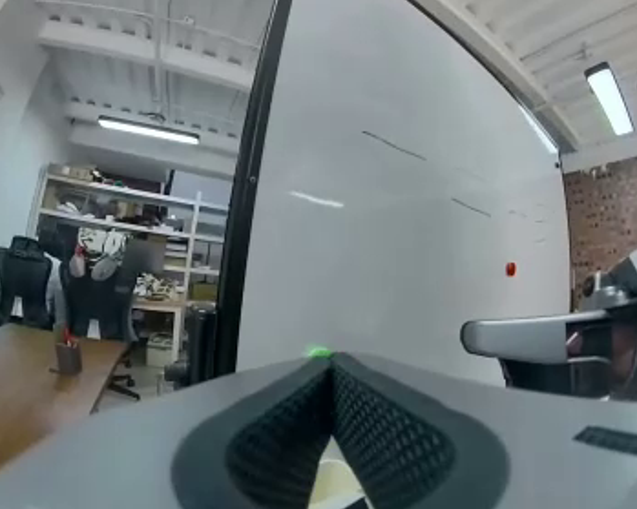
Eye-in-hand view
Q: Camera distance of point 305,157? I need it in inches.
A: 11.8 in
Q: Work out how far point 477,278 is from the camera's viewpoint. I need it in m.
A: 0.478 m
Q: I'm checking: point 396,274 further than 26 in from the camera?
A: no
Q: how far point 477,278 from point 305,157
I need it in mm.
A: 395 mm
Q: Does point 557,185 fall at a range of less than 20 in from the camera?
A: no
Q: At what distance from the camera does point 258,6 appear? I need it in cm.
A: 167.3 cm
